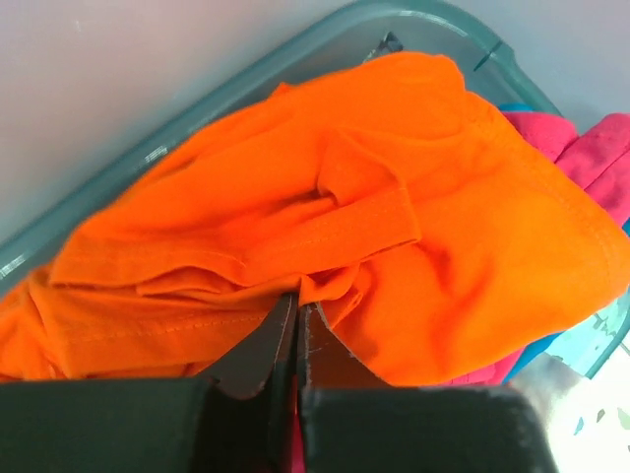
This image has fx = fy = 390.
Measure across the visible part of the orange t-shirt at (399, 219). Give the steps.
Physical span ≈ 23.9 cm
Edge pixels: (89, 219), (609, 219)
Apparent span = 609 − 89 = 520 px
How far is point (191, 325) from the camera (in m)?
0.146
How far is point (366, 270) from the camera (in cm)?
15.9
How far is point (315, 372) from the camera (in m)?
0.077
